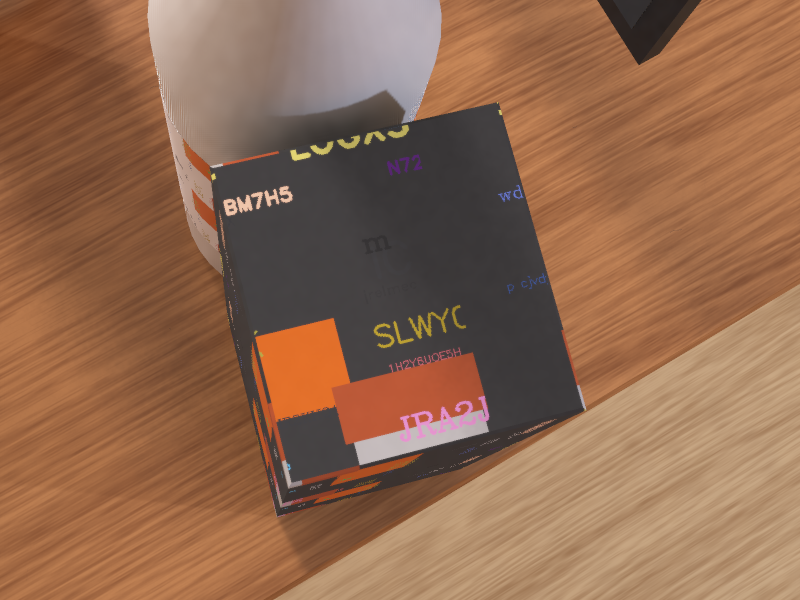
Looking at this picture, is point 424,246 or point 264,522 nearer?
point 424,246

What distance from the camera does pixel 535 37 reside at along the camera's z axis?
0.561 m

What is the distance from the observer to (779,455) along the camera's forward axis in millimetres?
1421

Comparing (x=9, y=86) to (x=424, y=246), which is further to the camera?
(x=9, y=86)

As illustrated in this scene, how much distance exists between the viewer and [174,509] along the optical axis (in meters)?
0.512

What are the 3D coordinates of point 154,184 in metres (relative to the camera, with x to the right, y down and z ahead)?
(-0.095, -0.045, 0.534)

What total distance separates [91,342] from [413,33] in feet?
0.758

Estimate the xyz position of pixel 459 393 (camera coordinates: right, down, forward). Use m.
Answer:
(0.014, 0.022, 0.320)

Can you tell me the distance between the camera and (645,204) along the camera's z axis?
1.813 feet

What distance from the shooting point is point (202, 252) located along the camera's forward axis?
52.7 cm

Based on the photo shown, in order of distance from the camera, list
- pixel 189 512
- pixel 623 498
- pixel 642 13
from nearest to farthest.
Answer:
pixel 642 13 < pixel 189 512 < pixel 623 498

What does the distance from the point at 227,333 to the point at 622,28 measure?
0.630 ft

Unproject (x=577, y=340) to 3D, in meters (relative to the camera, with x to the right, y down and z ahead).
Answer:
(0.070, 0.016, 0.539)

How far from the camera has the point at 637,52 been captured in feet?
1.414

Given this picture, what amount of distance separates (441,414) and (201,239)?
8.14 inches

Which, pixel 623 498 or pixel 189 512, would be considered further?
pixel 623 498

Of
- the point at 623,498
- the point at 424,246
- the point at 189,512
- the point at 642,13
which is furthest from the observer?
the point at 623,498

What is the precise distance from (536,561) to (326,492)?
1.007 meters

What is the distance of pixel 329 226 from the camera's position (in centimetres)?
32.4

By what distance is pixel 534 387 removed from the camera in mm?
322

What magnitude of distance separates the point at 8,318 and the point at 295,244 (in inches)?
9.14

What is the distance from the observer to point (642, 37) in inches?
16.63

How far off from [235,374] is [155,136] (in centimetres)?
9.9
